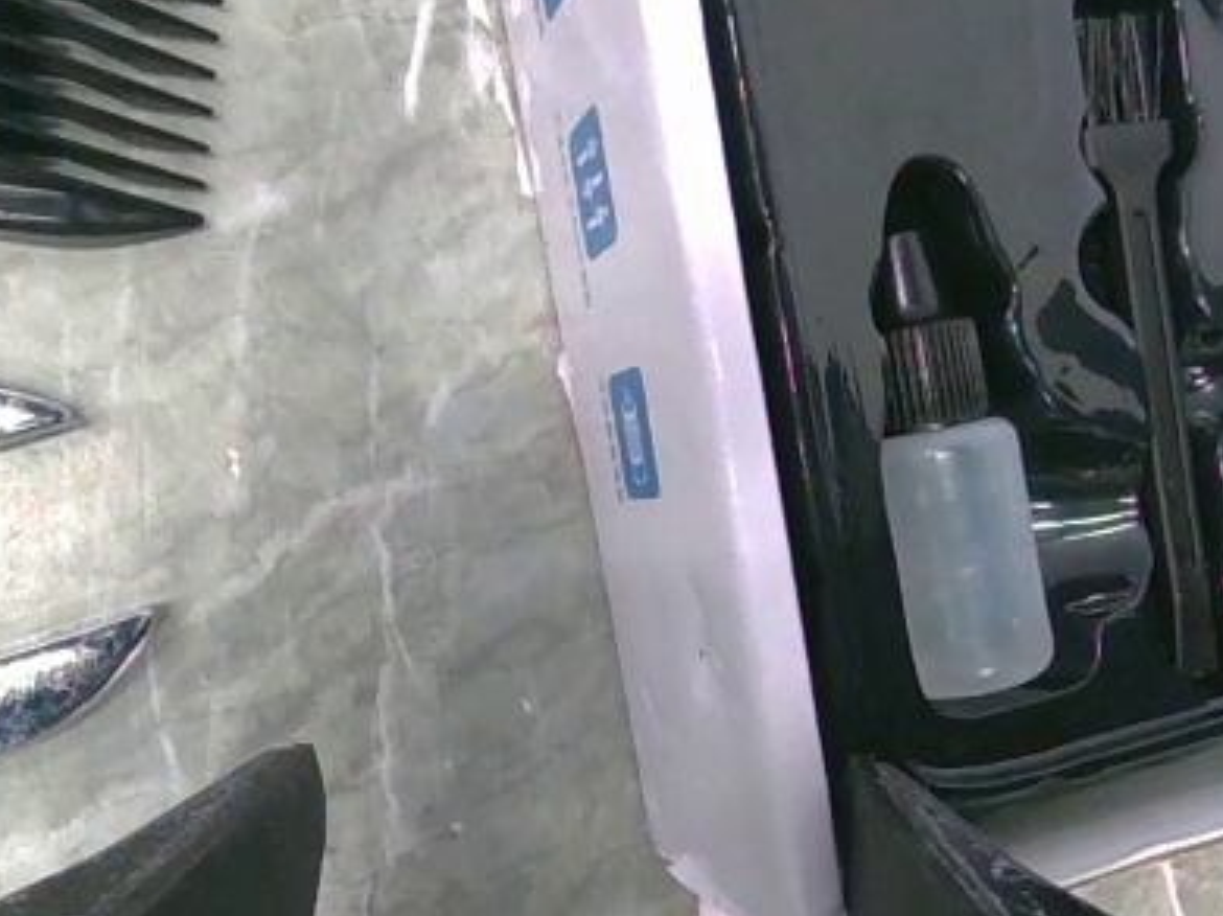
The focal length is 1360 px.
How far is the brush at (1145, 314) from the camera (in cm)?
16.0
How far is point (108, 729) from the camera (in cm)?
17.8
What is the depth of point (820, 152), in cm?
14.8
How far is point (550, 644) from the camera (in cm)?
19.5
